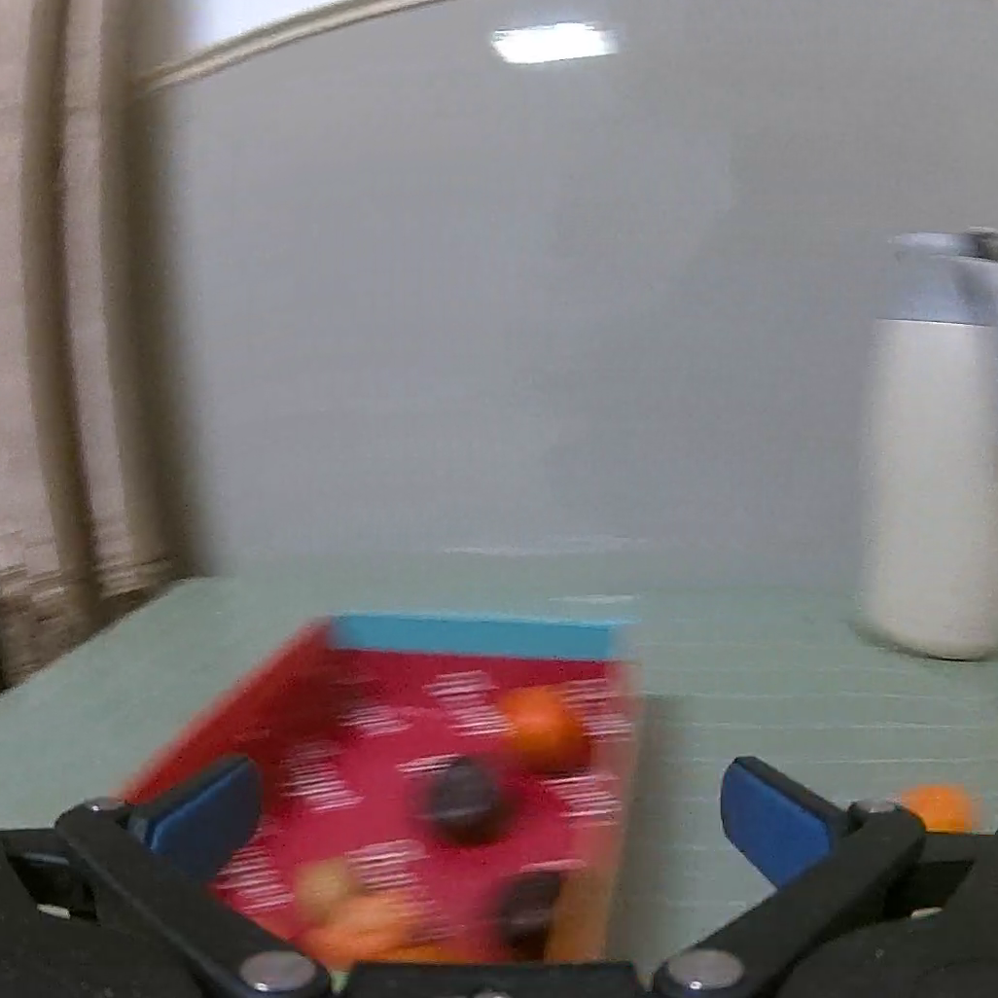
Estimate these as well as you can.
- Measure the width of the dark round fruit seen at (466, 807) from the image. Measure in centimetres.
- approx. 3.2 cm
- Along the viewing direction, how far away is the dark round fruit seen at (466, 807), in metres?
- approx. 0.277 m
